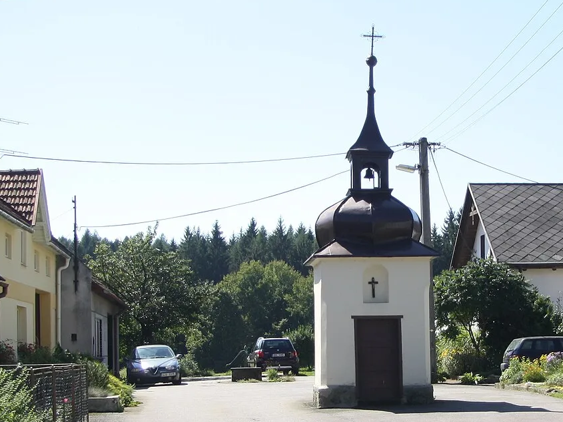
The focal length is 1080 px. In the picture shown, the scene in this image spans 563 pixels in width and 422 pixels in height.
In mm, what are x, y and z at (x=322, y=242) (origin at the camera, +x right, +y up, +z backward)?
(1171, -897, -30511)

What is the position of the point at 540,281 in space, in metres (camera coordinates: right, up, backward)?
(10.10, -2.75, -41.50)

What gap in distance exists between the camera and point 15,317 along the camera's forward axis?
29486mm

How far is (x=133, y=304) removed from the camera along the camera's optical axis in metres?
67.8

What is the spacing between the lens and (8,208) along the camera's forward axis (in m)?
28.0

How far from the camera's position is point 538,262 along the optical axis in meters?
41.7

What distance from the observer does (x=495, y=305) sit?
38.3 m

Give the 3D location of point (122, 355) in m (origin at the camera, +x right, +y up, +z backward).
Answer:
(-9.38, -8.63, -65.02)

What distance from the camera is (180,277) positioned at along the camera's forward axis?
68866mm

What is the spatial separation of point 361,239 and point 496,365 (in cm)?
1207

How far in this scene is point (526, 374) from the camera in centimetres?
3268

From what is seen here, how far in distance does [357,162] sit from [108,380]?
929 centimetres

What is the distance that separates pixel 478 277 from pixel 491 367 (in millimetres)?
3311

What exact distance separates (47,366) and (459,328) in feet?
92.6

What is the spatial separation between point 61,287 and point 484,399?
16.6 m

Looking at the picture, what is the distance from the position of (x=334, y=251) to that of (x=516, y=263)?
15674 millimetres

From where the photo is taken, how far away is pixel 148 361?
46.9 m

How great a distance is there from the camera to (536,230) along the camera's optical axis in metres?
44.1
